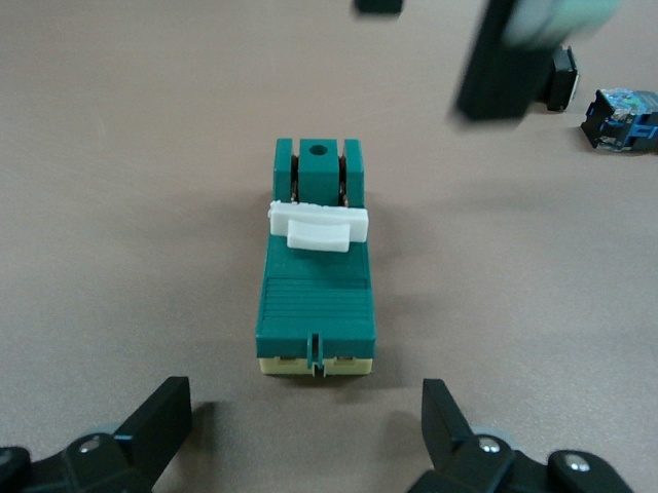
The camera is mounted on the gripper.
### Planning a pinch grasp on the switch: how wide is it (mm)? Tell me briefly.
The switch has a width of 42 millimetres.

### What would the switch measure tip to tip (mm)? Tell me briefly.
The true length of the switch, not its pixel size, is 109 millimetres.

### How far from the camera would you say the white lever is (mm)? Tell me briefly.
The z-distance from the camera to the white lever is 152 millimetres.

